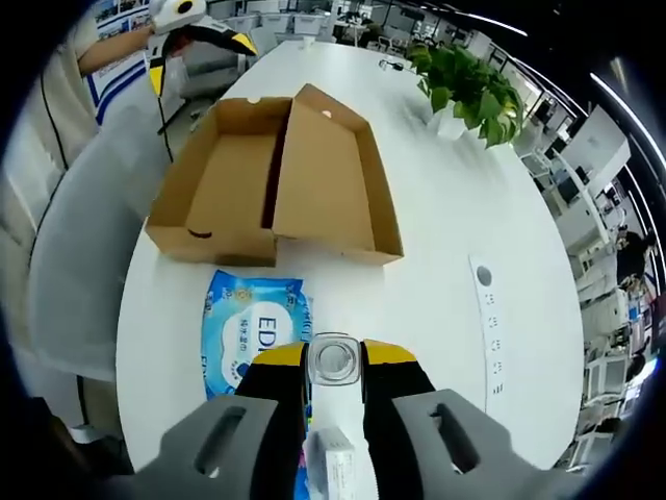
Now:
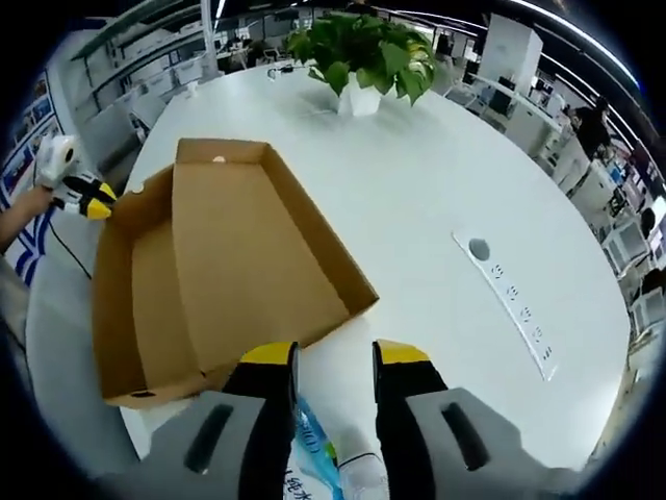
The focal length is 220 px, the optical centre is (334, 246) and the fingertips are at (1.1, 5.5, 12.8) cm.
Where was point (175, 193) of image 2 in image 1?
[291, 120]
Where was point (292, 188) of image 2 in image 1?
[375, 162]
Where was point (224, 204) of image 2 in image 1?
[324, 146]
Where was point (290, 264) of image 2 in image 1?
[351, 208]
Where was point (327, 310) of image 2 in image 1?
[363, 243]
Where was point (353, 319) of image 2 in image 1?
[377, 256]
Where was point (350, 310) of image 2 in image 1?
[377, 249]
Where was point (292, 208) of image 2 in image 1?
[367, 175]
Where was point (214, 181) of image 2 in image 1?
[321, 127]
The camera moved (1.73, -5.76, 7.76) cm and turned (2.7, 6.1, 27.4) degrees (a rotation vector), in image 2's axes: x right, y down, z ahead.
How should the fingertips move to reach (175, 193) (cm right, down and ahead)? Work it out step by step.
In image 1: (291, 120)
Lens distortion: too large to triangulate
Estimated depth ≈ 20.9 cm
Right of the camera ≈ -19.2 cm
Down from the camera ≈ -6.4 cm
Offset = (right, down, depth) − fingertips = (-19.2, -6.4, 20.9) − (1.1, 5.5, 12.8) = (-20.3, -11.9, 8.1) cm
Between the fingers? no
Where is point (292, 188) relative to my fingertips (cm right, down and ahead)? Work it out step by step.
In image 1: (375, 162)
Lens distortion: small
With the camera's turn undone = (375, 162) rotated by (-2.7, -6.1, -27.4) degrees = (312, 170)
Shift in x = 312 − 292 = 20 px
Pixels from centre = 312 − 334 = -22 px
Depth = (focal length × move right − pixels from centre × move ahead) ÷ shift = (220 × 1.73 − (-22) × 7.76) ÷ 20 = (380.6 − (-170.72)) ÷ 20 = 551.32 ÷ 20 = 27.6 cm
Right of the camera ≈ -5.4 cm
Down from the camera ≈ -7.6 cm
Offset = (right, down, depth) − fingertips = (-5.4, -7.6, 27.6) − (1.1, 5.5, 12.8) = (-6.5, -13.1, 14.8) cm
Between the fingers? no
